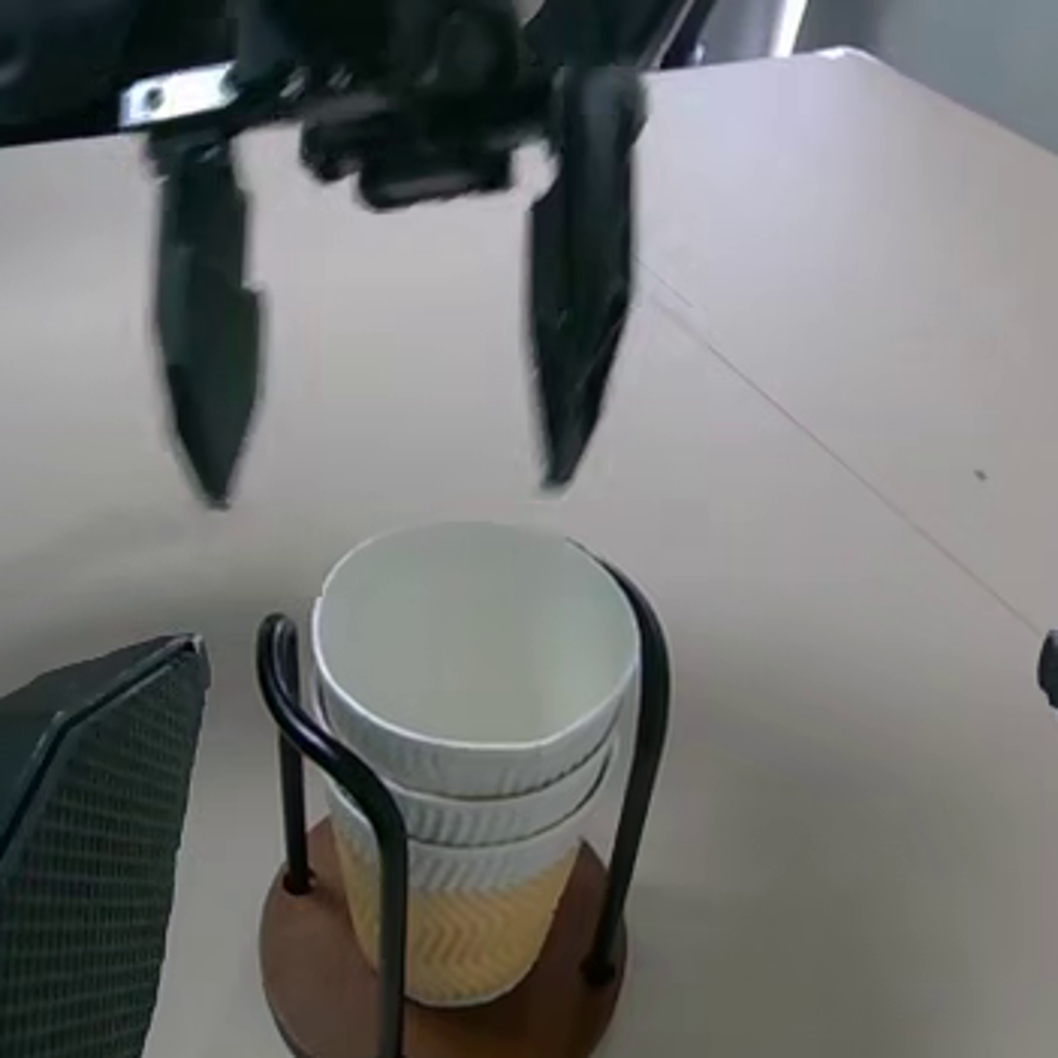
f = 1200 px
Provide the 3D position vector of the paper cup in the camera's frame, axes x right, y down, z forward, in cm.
(-0.6, 2.3, 28.0)

